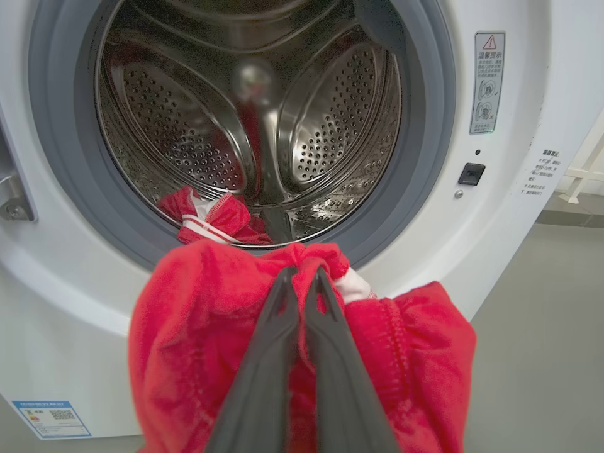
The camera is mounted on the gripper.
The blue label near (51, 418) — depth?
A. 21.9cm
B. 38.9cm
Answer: B. 38.9cm
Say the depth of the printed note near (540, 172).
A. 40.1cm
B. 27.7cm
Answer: B. 27.7cm
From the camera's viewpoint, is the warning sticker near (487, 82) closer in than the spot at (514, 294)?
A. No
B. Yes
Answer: B. Yes
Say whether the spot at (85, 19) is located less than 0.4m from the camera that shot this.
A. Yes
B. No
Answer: A. Yes
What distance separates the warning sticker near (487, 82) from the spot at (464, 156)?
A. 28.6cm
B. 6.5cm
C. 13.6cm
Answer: B. 6.5cm
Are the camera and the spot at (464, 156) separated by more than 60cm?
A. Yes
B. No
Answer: B. No
